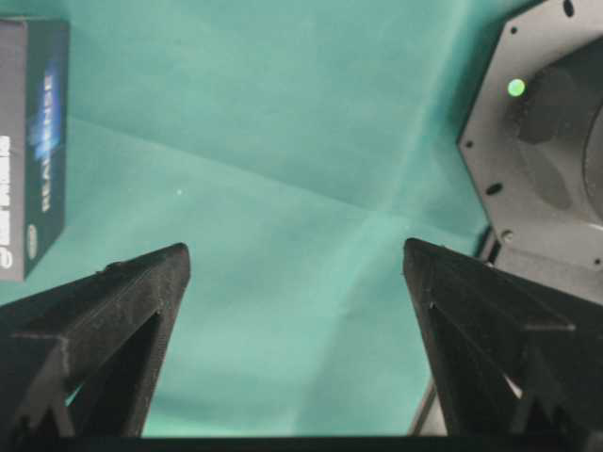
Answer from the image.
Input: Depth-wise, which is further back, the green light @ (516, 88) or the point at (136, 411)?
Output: The more distant is the green light @ (516, 88).
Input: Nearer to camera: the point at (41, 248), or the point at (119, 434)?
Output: The point at (119, 434), by the look of it.
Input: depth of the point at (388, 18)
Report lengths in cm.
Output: Close to 40.5 cm.
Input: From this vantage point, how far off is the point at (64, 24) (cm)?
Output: Maybe 37.1 cm.
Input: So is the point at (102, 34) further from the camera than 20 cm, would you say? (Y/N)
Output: Y
